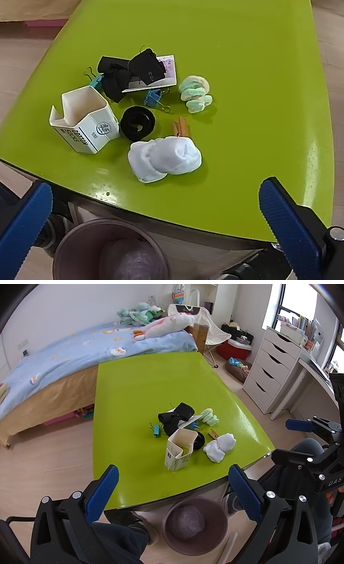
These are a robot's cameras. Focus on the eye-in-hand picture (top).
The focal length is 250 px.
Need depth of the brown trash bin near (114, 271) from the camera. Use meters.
0.524 meters
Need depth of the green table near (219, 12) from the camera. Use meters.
0.376 meters
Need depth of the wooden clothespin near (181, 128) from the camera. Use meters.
0.282 meters
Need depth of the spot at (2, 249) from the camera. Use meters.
0.063 meters
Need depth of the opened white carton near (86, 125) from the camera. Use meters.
0.232 meters
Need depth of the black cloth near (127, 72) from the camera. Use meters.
0.283 meters
